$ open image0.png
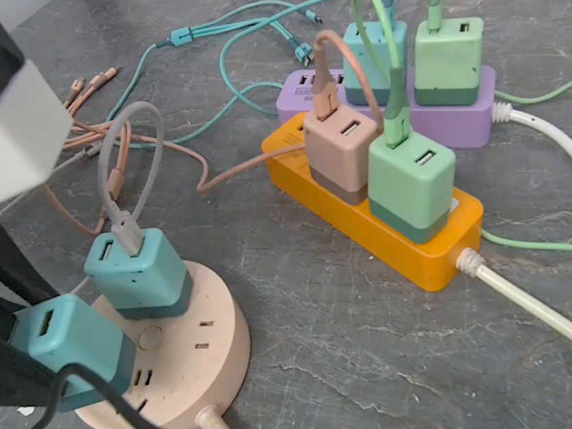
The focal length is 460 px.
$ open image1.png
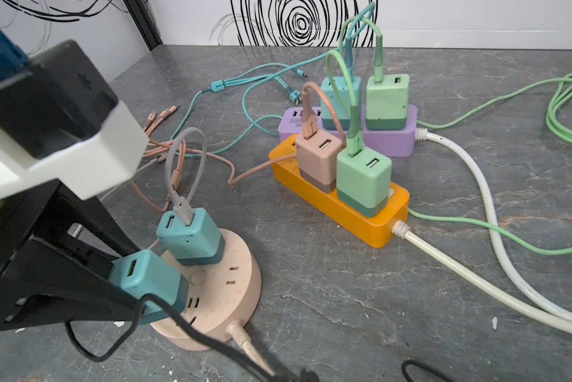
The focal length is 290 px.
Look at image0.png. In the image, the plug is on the left.
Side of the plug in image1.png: left.
